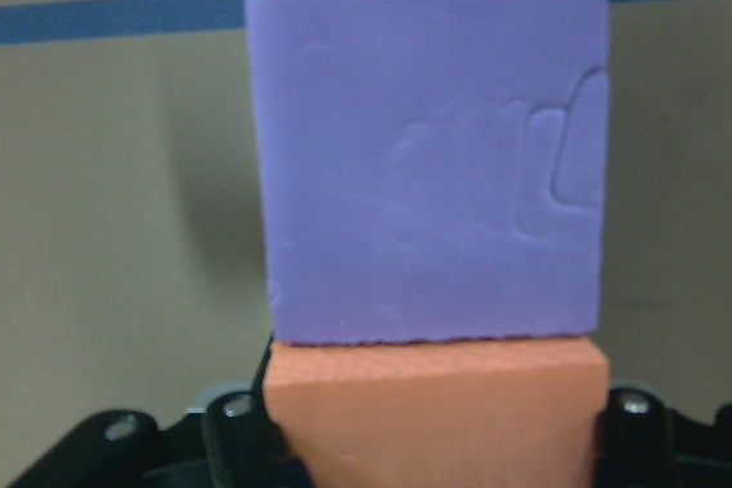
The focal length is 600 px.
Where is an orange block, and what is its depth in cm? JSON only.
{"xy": [432, 427], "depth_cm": 11.1}
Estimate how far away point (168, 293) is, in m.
0.178
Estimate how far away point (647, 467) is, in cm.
9.5
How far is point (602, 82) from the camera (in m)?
0.106
